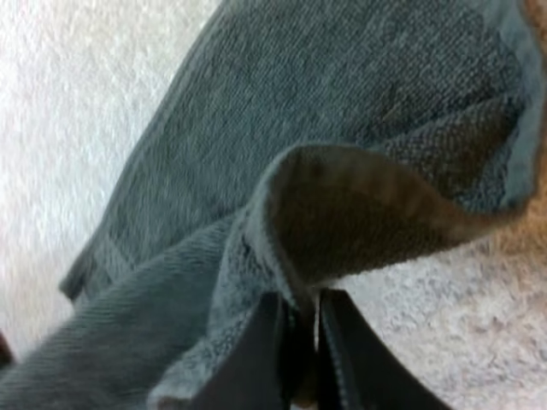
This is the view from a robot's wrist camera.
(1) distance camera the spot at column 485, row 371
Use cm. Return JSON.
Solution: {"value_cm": 17.0}
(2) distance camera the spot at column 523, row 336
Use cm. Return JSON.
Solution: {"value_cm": 16.1}
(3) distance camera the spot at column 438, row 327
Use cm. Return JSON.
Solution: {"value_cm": 17.7}
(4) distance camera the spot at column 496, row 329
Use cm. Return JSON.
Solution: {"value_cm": 16.6}
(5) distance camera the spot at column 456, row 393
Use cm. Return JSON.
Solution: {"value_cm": 17.7}
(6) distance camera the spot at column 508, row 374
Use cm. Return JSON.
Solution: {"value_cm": 16.6}
